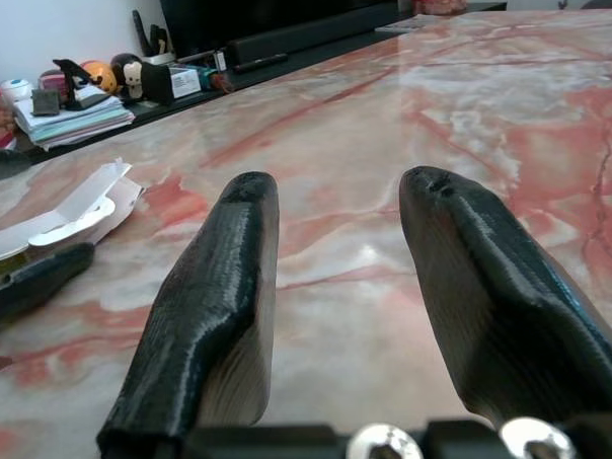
From the lens, the spot at pixel x=92, y=296 is about 214 mm away.
The camera is separated from the spot at pixel x=599, y=195 by 222 mm.
In the real scene, the spot at pixel x=39, y=262 and the spot at pixel x=196, y=170 are separated by 147 mm, point to point.
The distance from the camera to the spot at pixel x=196, y=170 is 337 mm.
The spot at pixel x=320, y=190 sits 272 mm from the camera.
